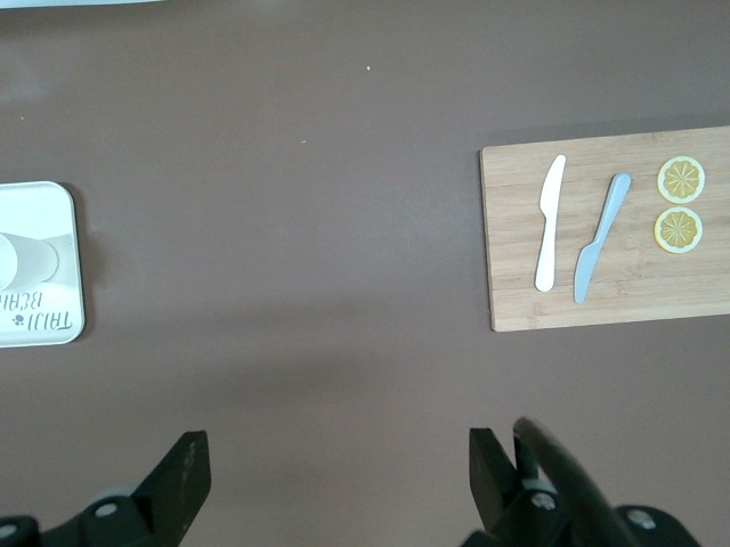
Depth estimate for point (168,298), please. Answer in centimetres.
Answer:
It's about 59.7 cm away.
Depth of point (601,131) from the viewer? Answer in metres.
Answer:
About 0.565 m from the camera.
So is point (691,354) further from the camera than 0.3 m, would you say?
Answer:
yes
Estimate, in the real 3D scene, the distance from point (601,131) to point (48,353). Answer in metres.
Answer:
About 0.803 m, straight-line.
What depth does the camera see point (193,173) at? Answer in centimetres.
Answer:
Around 58.6 cm.
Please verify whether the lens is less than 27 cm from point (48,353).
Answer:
no
